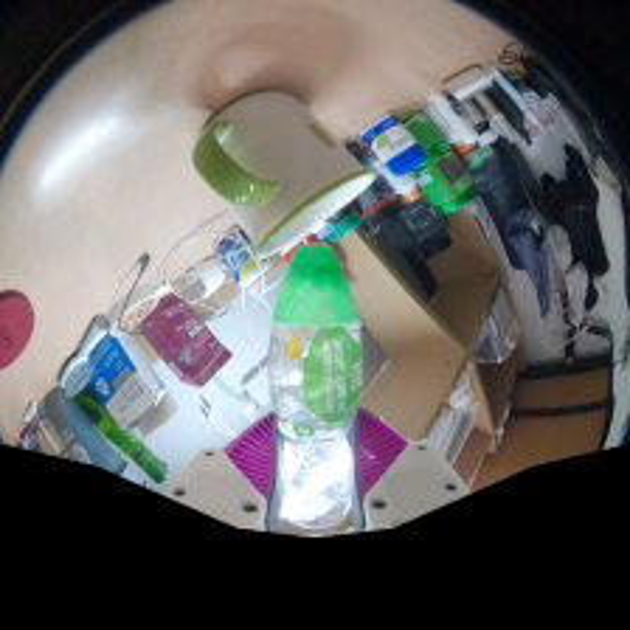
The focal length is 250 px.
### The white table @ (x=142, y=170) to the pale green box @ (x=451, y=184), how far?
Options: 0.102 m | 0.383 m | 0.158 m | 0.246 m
0.383 m

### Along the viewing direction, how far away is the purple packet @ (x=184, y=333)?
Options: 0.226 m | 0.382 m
0.382 m

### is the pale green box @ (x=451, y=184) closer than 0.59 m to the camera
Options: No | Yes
Yes

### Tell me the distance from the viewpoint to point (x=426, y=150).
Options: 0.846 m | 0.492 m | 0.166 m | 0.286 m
0.286 m

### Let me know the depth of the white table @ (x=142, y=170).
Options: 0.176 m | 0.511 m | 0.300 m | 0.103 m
0.103 m

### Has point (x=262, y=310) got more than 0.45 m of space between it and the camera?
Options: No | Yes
Yes

